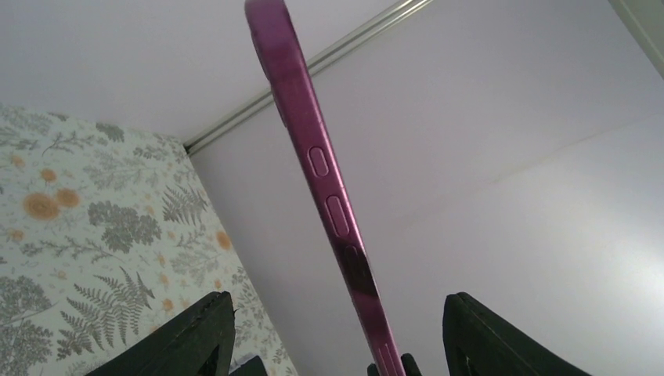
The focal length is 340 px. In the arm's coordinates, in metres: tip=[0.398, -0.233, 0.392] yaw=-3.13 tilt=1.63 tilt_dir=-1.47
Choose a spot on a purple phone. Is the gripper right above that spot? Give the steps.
Purple phone: at (272, 31)
Spot straight below the gripper: (339, 309)
Gap right in the picture ≈ -0.066 m
Gap up in the picture ≈ -0.012 m (measured parallel to the ground, though from here the point appears above the landing spot)
Picture right, in the arm's axes = (cos(yaw), sin(yaw)) = (cos(-3.13), sin(-3.13)) = (-1.000, -0.012)
Picture up, in the arm's axes = (-sin(yaw), cos(yaw)) = (0.012, -1.000)
Move = gap right × picture right + gap up × picture up = -0.066 × (-1.000, -0.012) + (-0.012) × (0.012, -1.000) = (0.066, 0.013) m
New position = tip + move = (0.398, -0.233) + (0.066, 0.013) = (0.464, -0.220) m
Length of the move = √(0.066² + 0.013²) = 0.067 m
Lined up (within 0.02 m)? 0.067 ≥ 0.02, so no
